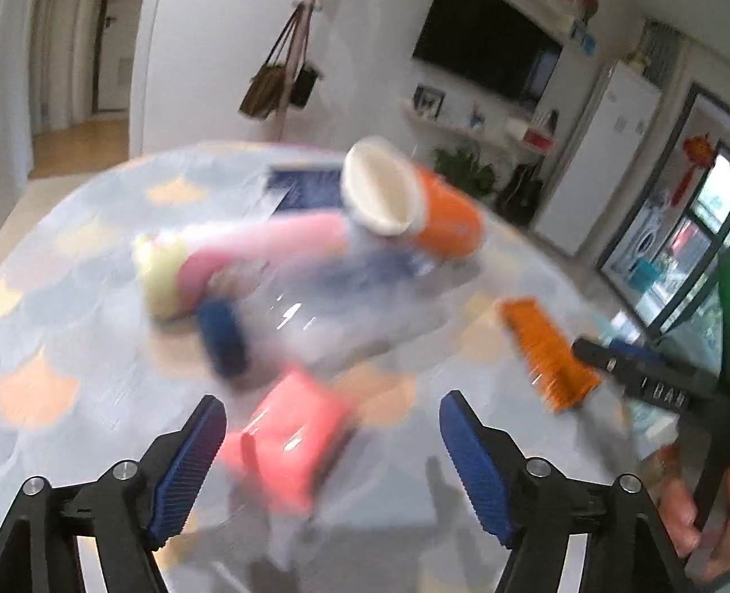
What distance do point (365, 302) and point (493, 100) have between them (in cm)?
230.7

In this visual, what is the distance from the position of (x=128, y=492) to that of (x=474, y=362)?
0.23m

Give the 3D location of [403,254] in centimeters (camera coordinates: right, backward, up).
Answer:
(2.5, -22.0, 2.7)

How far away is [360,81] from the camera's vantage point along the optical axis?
1.58 meters

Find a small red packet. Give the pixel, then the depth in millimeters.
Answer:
(289, 444), 136 millimeters

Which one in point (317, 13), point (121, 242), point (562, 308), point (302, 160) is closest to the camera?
point (121, 242)

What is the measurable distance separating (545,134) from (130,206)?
2655mm

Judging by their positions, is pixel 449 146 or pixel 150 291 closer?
pixel 150 291

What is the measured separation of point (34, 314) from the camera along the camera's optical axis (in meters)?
0.14

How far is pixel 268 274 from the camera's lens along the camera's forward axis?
18.6 cm

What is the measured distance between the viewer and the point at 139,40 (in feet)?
3.24

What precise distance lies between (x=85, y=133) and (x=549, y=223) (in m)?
3.80

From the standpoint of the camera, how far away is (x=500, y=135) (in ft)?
6.99

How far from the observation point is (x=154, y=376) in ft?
0.51

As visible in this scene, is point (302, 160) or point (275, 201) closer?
point (275, 201)

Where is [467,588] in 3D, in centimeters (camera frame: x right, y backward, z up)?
(5.6, -12.4, -14.4)

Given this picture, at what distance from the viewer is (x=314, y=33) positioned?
1.31 metres

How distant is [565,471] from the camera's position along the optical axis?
7.61 inches
